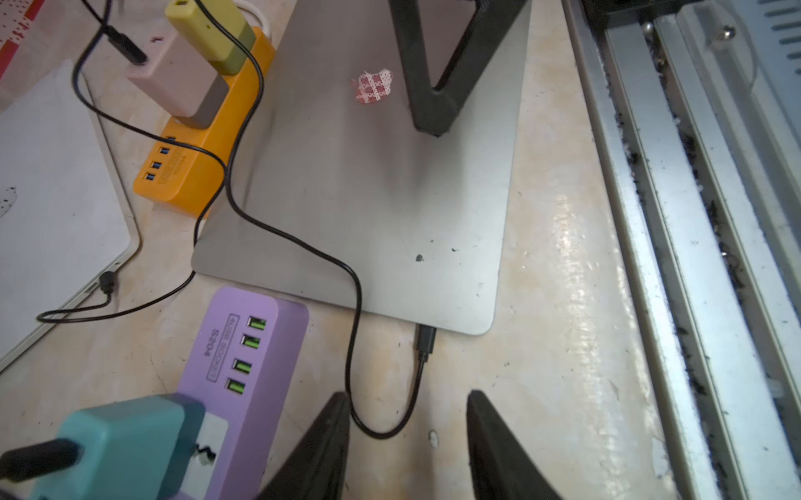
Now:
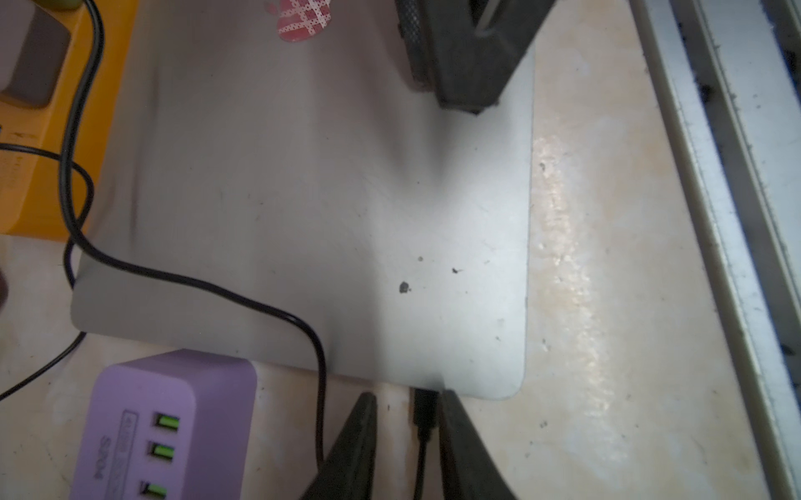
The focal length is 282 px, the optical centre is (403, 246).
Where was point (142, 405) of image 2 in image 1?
[242, 311]
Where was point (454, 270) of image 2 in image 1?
[453, 249]
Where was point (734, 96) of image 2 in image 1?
[648, 160]
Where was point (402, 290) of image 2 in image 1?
[417, 260]
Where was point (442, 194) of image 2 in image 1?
[450, 202]
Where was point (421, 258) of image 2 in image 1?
[432, 240]
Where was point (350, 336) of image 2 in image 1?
[379, 287]
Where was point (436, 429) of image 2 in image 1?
[432, 355]
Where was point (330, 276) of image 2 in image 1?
[371, 248]
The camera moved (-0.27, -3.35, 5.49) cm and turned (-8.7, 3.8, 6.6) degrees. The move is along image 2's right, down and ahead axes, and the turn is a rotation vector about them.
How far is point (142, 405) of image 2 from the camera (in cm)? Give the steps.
Same point in image 1: (242, 311)
Lens distortion: small, but non-square pixels can throw off triangulation
Depth by eye ~ 10.4 cm
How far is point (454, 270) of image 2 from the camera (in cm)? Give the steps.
Same point in image 1: (453, 249)
Lens distortion: small
Without the rotation = (453, 249) rotated by (8.7, -3.8, -6.6) degrees = (432, 201)
Shift in y = 201 - 270 = -69 px
Pixels from centre = 201 - 246 = -45 px
Depth = (focal length * move down - pixels from centre * move ahead) / shift = (282 * (-3.35) - (-45) * 5.49) / (-69) = (-944.7 - (-247.05)) / (-69) = -697.65 / (-69) = 10.1 cm
